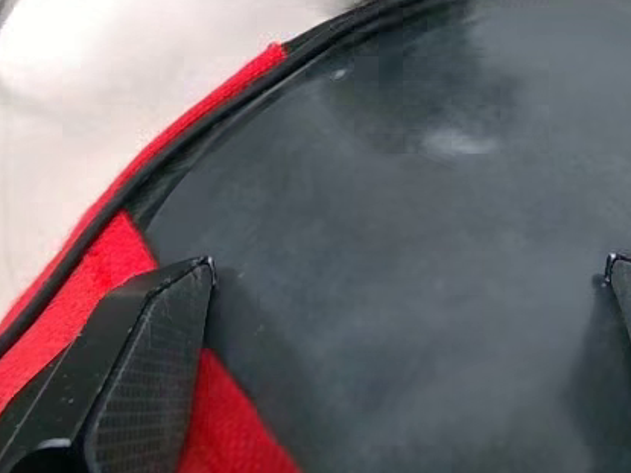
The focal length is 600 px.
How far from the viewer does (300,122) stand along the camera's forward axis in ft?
0.39

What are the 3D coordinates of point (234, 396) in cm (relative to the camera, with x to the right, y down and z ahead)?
(-1.2, 2.4, 9.3)

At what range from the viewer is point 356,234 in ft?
0.36

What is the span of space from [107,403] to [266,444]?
3.1 cm

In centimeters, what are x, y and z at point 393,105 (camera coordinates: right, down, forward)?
(1.6, -2.7, 12.4)

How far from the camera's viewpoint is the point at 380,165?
4.60 inches

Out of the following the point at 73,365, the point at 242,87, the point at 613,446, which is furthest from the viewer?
the point at 242,87

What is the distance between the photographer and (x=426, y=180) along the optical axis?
0.379 feet

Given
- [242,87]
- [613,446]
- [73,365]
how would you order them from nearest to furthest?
[73,365] < [613,446] < [242,87]

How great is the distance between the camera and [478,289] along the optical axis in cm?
10.4

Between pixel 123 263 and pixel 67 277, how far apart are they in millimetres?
11

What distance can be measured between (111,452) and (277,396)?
0.113 feet

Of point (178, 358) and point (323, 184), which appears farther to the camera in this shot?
point (323, 184)

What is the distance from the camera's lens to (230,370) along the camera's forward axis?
97 millimetres

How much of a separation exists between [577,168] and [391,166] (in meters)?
0.04

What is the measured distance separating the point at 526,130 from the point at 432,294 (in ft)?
0.14

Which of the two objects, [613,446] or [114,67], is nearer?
[613,446]

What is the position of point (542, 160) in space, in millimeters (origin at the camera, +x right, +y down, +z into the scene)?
(45, -15, 117)

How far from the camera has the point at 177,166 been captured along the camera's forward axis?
0.11 m

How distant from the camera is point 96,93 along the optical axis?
147 millimetres

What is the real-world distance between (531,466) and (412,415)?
0.063 ft

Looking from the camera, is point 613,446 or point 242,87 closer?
point 613,446

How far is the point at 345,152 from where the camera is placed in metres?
0.12
